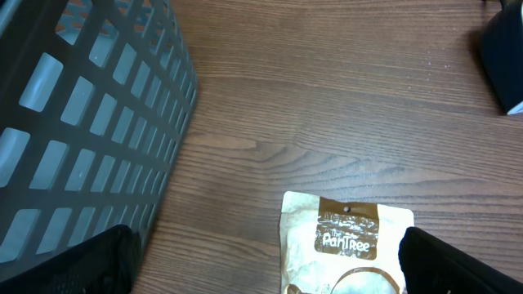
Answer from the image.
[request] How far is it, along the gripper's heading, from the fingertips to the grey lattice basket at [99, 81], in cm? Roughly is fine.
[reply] 9 cm
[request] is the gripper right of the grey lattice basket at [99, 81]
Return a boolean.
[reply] true
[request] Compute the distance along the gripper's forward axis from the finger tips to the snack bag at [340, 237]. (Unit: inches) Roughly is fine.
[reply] 7 in
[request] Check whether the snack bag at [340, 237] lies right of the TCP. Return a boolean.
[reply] true
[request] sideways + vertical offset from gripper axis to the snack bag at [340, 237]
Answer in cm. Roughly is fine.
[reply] right: 9 cm; down: 16 cm
